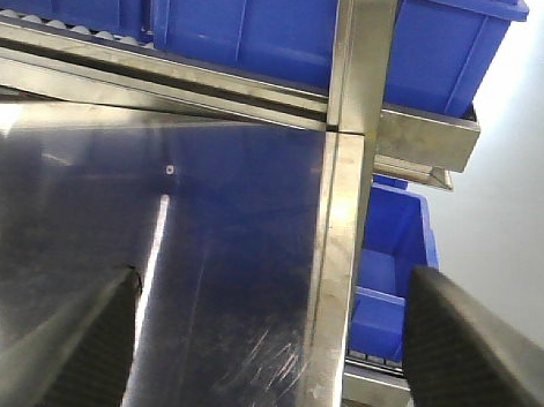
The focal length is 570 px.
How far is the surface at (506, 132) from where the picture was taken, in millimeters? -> 2139 mm
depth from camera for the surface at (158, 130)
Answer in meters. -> 0.690 m
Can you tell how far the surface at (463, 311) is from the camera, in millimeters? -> 102 mm
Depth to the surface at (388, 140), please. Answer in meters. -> 0.751 m
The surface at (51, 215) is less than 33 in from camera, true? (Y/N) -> Y
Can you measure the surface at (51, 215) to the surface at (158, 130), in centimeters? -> 18.6 cm
